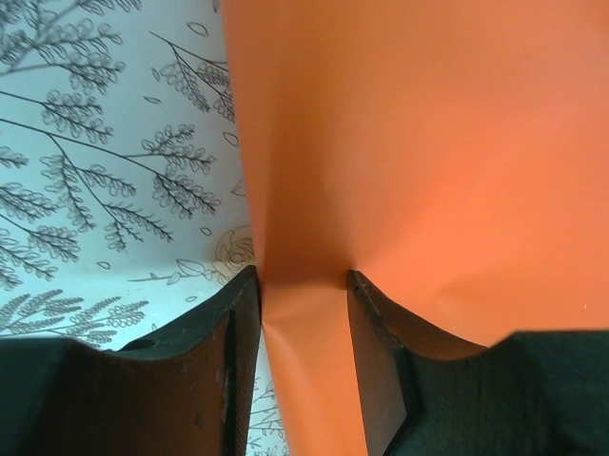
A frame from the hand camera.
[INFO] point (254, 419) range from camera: 19.3 centimeters
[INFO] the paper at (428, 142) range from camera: 15.7 centimeters
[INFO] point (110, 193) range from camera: 12.5 centimeters
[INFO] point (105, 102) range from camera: 11.5 centimeters
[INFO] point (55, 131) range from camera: 11.2 centimeters
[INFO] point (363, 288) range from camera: 11.7 centimeters
